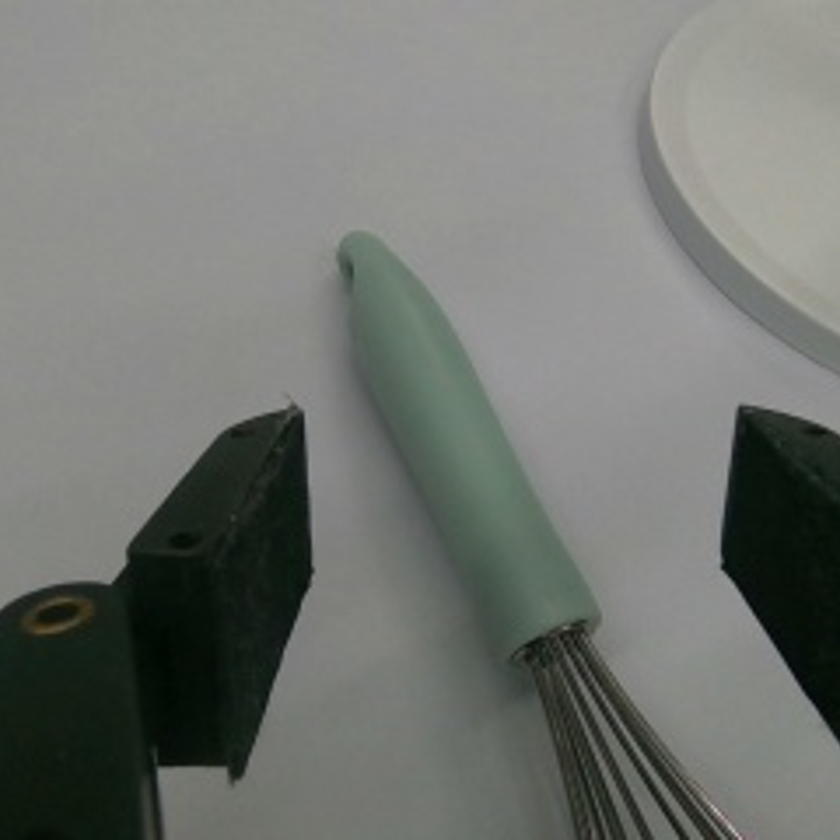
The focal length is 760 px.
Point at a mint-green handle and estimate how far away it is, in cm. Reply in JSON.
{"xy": [519, 572], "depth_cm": 14.7}
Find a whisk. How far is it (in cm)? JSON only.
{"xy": [624, 778], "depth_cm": 14.9}
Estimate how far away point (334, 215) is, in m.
0.230
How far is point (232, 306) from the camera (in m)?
0.209
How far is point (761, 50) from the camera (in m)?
0.273
